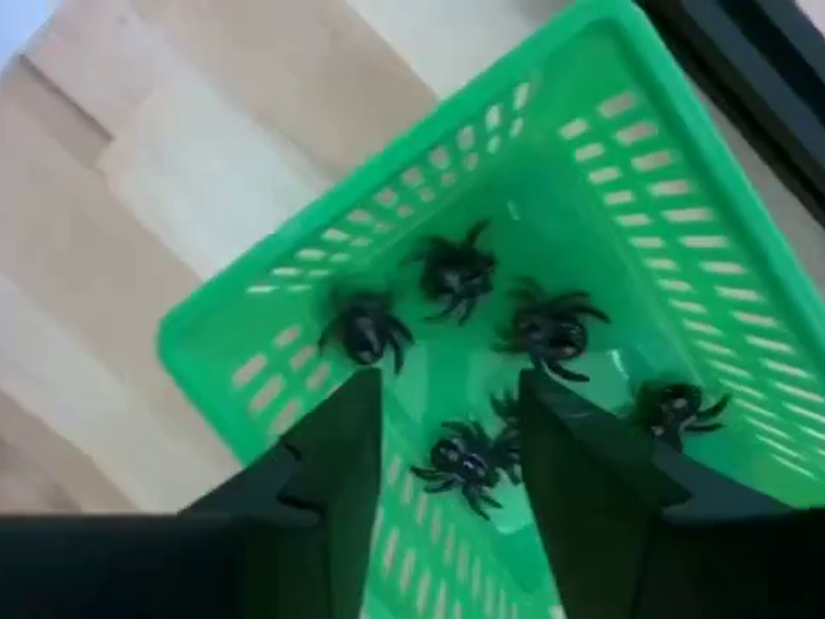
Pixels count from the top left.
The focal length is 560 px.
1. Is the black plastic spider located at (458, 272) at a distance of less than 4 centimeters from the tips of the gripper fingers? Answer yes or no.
No.
